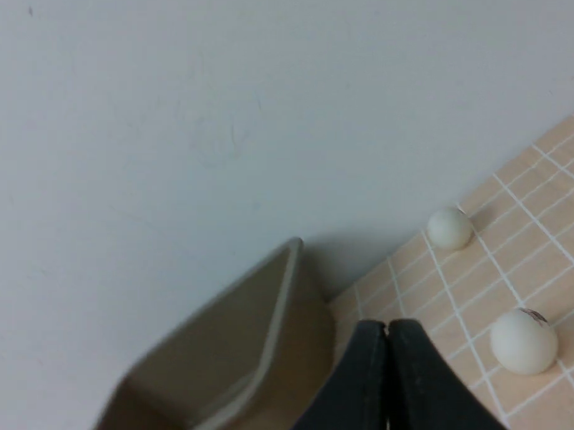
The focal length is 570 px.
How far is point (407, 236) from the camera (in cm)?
61.5
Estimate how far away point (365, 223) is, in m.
0.61
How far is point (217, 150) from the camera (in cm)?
56.7
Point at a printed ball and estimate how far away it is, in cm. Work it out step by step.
Pixel: (524, 344)
Endpoints: (499, 362), (547, 324)
Size in pixels = √((547 - 499)² + (362 - 324)²) = 61 px
True size ≈ 3.7 cm
Depth = focal length · true size / size in pixels = 570 · 3.7 / 61 = 34.6 cm
